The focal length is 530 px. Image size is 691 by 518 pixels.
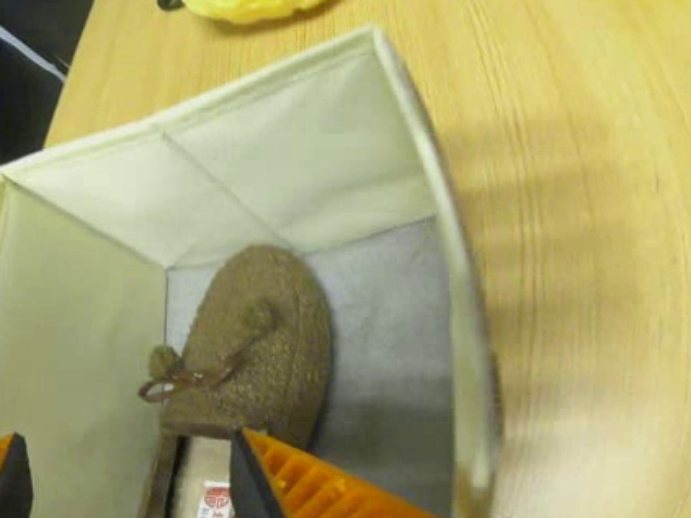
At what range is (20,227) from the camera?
0.682ft

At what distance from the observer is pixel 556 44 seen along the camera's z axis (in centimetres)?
33.3

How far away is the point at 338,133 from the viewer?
20.3cm

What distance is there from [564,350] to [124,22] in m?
0.563

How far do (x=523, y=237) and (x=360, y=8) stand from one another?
0.830 feet

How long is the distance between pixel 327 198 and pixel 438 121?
0.443ft

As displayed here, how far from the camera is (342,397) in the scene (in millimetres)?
286

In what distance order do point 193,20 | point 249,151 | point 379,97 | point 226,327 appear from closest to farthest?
1. point 379,97
2. point 249,151
3. point 226,327
4. point 193,20

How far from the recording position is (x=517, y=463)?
253mm

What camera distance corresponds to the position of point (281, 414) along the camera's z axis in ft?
0.806

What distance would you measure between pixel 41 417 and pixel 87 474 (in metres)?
0.050

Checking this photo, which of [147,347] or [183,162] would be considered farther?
[147,347]

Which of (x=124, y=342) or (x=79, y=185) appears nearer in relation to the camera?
(x=79, y=185)

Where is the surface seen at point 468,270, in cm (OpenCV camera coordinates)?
(3.1, 0.4, 13.2)

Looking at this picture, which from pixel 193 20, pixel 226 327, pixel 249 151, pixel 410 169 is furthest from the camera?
pixel 193 20

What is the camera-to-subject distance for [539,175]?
1.013 feet

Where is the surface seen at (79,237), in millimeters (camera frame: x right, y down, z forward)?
(-133, -12, 246)

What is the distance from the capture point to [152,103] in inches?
17.48

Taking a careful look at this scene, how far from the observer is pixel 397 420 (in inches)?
10.78

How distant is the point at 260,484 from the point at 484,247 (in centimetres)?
22.0

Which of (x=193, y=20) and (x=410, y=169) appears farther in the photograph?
(x=193, y=20)

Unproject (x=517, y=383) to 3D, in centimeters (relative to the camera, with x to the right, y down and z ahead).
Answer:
(9.7, 7.3, 27.1)
